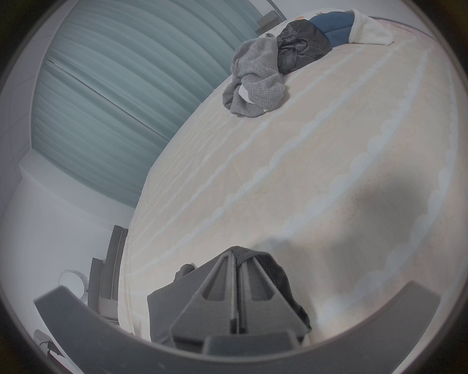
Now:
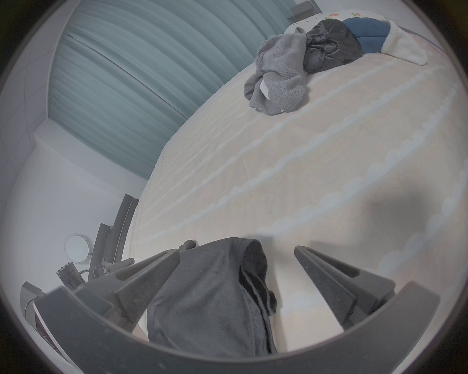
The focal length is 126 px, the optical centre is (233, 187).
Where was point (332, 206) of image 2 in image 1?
[344, 189]
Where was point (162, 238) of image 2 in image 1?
[156, 266]
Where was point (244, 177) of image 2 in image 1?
[237, 182]
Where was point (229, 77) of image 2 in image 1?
[205, 95]
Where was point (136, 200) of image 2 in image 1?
[126, 230]
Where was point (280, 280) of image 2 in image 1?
[309, 289]
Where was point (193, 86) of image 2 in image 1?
[172, 107]
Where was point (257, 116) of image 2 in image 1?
[240, 121]
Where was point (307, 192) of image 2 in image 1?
[313, 182]
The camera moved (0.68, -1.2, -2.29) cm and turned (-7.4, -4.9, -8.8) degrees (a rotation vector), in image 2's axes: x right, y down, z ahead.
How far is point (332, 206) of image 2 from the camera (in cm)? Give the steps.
Match in image 1: (344, 189)
Lens distortion: too large to triangulate
Depth: about 10.1 cm
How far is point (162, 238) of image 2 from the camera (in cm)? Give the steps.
Match in image 1: (156, 266)
Lens distortion: too large to triangulate
Depth: about 30.2 cm
